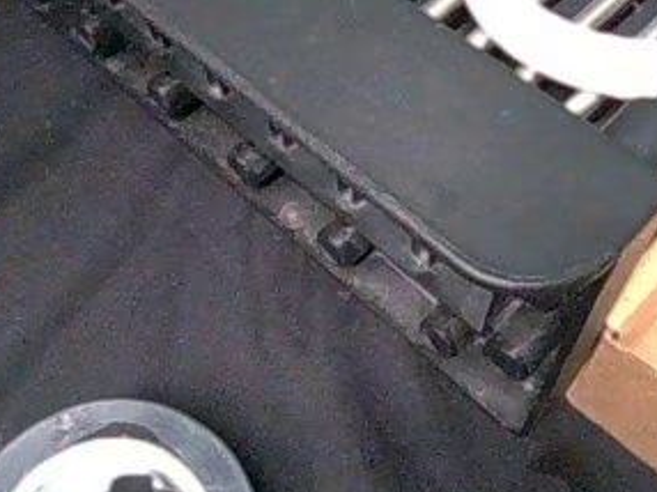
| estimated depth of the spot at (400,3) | 14.3 centimeters |
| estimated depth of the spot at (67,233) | 22.9 centimeters |
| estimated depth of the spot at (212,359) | 21.0 centimeters |
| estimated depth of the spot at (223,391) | 20.6 centimeters |
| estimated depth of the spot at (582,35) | 21.5 centimeters |
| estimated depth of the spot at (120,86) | 25.1 centimeters |
